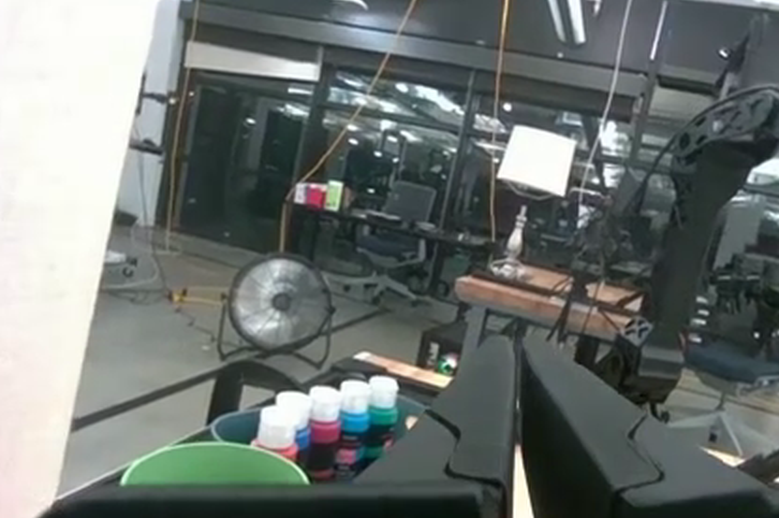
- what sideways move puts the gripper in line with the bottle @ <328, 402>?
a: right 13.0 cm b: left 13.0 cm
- b: left 13.0 cm
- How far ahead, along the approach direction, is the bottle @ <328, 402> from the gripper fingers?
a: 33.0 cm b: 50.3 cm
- a: 33.0 cm
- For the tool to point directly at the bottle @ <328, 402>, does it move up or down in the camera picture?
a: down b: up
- a: down
